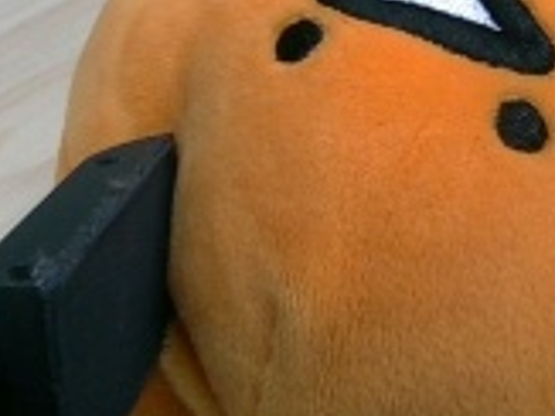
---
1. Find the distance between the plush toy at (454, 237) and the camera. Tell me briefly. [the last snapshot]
0.073 meters, roughly.
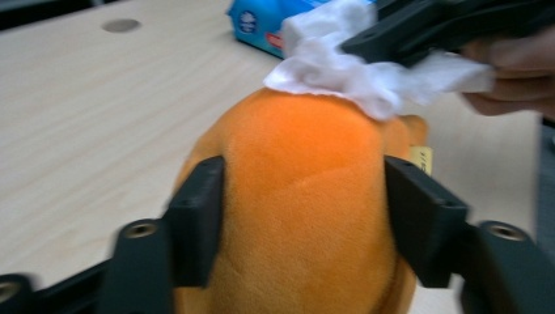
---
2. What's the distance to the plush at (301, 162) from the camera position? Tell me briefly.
Somewhere near 0.083 meters.
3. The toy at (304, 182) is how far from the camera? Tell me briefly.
About 0.082 meters.
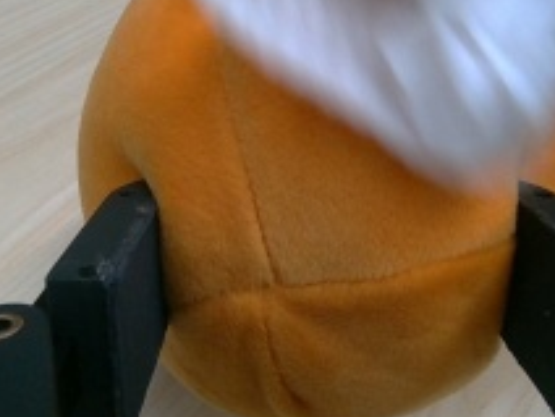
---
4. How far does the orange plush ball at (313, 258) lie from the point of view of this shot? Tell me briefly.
I'd estimate 0.082 meters.
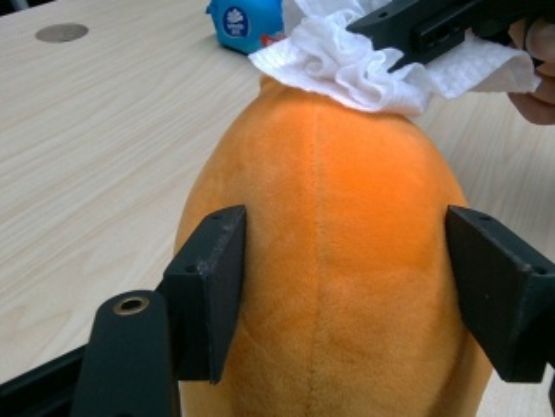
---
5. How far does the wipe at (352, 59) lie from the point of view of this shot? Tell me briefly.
It's 0.114 meters away.
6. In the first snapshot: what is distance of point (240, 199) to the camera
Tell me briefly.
Maybe 0.081 meters.
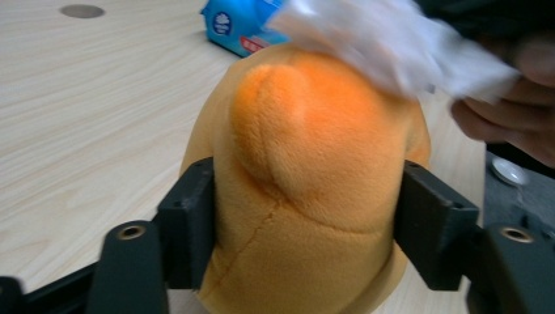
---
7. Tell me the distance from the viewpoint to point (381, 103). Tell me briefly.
Estimated at 0.077 meters.
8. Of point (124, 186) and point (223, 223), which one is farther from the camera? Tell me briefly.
Point (124, 186), it's more distant.
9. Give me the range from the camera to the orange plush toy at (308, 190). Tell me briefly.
Its depth is about 0.071 meters.
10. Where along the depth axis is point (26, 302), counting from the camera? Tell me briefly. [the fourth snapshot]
That's 0.200 meters.
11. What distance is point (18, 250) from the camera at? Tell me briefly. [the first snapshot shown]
0.070 meters from the camera.
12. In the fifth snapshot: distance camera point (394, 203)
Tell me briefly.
Around 0.083 meters.
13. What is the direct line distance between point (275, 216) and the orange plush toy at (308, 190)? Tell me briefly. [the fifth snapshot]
~0.011 meters
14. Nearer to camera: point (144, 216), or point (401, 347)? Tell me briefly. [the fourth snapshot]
Point (401, 347), by the look of it.
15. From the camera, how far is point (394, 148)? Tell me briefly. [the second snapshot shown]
It's 0.100 meters away.
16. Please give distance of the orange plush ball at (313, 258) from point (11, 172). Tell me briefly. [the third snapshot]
roughly 0.176 meters
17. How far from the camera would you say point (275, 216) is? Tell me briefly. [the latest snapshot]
0.073 meters.
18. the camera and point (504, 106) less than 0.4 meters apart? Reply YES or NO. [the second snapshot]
YES.
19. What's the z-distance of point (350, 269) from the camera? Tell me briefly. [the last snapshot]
Roughly 0.078 meters.
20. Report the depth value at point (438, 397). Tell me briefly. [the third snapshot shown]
The camera is 0.095 meters from point (438, 397).
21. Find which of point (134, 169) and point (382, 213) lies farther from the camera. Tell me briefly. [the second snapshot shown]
I'd go with point (134, 169).
